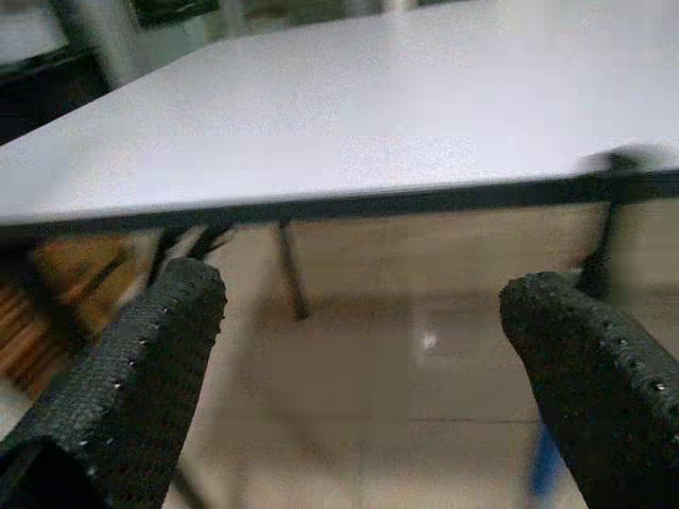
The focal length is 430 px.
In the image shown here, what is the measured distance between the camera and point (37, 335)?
0.905 meters

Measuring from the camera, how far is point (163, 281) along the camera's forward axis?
79mm

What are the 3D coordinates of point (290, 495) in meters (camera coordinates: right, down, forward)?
(-0.092, 0.462, 0.791)

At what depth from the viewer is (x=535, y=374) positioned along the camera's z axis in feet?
0.300

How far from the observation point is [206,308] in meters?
0.089

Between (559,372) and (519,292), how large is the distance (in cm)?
2.0

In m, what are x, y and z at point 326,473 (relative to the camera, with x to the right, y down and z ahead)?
(-0.025, 0.433, 0.815)

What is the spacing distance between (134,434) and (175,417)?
0.041 ft

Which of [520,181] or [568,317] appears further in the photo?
[520,181]

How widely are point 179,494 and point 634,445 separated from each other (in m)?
0.649

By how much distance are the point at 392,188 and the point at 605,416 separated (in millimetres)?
162

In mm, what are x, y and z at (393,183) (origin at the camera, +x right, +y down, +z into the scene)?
(28, -34, 220)

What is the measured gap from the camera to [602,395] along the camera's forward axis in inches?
2.74

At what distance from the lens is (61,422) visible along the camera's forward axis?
2.16 inches

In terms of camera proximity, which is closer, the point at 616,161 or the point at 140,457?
the point at 140,457

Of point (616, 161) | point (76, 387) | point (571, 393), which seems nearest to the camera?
point (76, 387)

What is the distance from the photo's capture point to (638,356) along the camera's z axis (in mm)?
65

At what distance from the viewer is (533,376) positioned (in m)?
0.093

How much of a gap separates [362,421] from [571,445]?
0.870 meters

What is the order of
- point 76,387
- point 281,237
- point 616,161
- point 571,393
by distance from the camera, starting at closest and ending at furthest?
point 76,387
point 571,393
point 616,161
point 281,237

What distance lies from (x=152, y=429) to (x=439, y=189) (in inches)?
6.99

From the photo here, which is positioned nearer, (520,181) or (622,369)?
(622,369)

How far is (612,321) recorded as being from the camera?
0.239ft
